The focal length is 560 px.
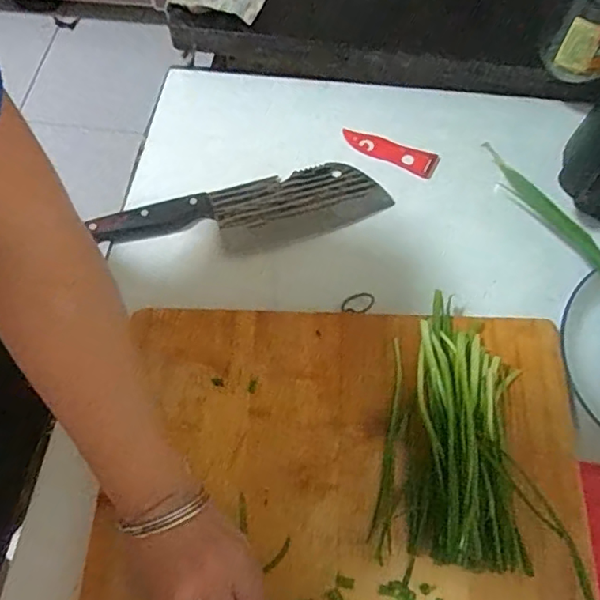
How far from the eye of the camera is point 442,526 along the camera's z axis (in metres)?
0.407

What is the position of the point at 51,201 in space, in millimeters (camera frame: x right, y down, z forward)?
(-131, -52, 295)

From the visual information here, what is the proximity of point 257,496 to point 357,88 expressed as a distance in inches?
17.78

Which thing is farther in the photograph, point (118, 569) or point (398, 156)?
point (398, 156)

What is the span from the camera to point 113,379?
334 millimetres

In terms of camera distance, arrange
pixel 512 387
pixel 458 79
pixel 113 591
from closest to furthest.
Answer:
1. pixel 113 591
2. pixel 512 387
3. pixel 458 79

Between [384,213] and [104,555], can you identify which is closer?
[104,555]

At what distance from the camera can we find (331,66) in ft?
2.030

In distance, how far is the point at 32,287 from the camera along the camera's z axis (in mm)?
304

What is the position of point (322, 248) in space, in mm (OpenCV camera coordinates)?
(22, -50, 545)

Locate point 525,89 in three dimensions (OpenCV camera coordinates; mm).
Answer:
(246, -229, 602)

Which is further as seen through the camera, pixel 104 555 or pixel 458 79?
pixel 458 79

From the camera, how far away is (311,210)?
0.559 metres

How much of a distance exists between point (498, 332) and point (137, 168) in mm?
406

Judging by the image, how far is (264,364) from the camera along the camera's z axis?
472mm

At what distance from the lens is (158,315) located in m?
0.491

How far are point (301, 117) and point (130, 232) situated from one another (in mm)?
227

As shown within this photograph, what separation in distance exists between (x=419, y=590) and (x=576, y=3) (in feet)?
1.703

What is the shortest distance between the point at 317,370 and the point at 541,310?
213mm

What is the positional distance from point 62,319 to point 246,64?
0.437 m

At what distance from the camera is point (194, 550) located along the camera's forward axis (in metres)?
0.359

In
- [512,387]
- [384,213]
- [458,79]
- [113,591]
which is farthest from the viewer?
[458,79]

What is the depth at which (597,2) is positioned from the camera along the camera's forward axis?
48.2cm
